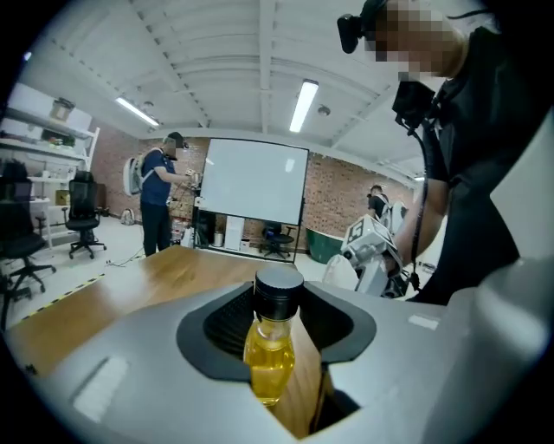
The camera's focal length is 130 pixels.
Query: what's the real distance the spot at (294, 126) to the spot at (278, 121)
1: 9.5 feet
2: 2.7 feet
3: 1.4 feet
4: 5.0 feet
Result: 2
Query: what's the real distance the spot at (279, 250) to the spot at (389, 244)
1: 2.7 feet
2: 9.1 feet
3: 6.0 feet
4: 4.0 feet
Result: 2
Query: what's the real distance the spot at (186, 263) to the spot at (174, 279)
1: 0.4 feet
2: 0.2 feet
3: 0.7 feet
Result: 1
Query: Measured from the camera, is the spot at (389, 244) farther than the spot at (174, 279)?
1: Yes
2: No
Result: 2
